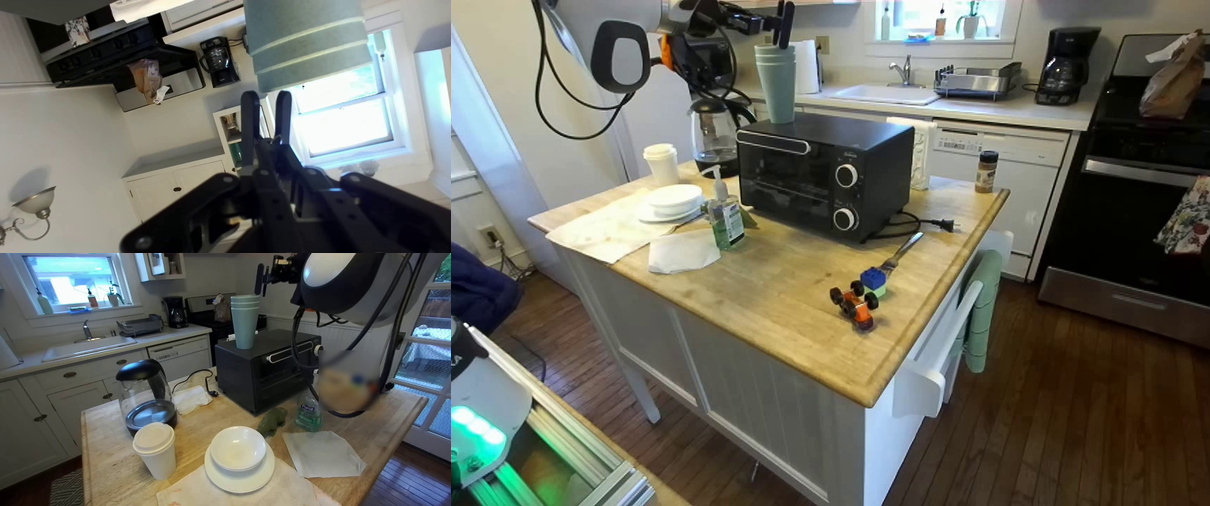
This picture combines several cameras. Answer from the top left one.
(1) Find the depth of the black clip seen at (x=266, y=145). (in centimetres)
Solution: 15.9 centimetres, roughly.
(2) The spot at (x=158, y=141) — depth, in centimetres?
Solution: Roughly 245.5 centimetres from the viewpoint.
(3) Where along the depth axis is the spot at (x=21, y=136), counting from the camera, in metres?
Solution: Close to 1.482 metres.
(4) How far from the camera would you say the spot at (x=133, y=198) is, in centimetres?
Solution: Estimated at 223.8 centimetres.
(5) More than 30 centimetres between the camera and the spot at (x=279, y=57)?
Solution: Nope.
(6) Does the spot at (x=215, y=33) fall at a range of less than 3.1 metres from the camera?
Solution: Yep.
